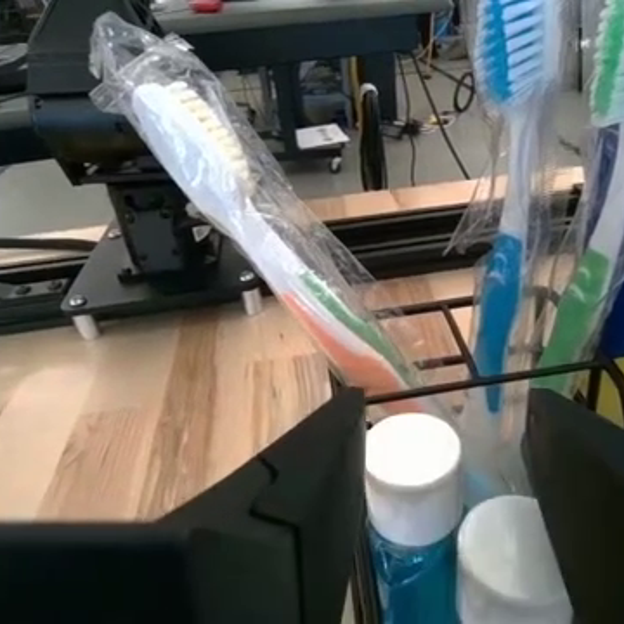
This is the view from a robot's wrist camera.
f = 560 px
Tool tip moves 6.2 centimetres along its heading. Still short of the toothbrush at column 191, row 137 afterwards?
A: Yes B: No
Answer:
B
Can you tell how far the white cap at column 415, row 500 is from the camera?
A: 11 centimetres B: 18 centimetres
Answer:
A
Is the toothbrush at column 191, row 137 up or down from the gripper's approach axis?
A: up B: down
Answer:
A
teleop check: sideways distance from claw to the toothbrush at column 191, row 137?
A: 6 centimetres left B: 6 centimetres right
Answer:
A
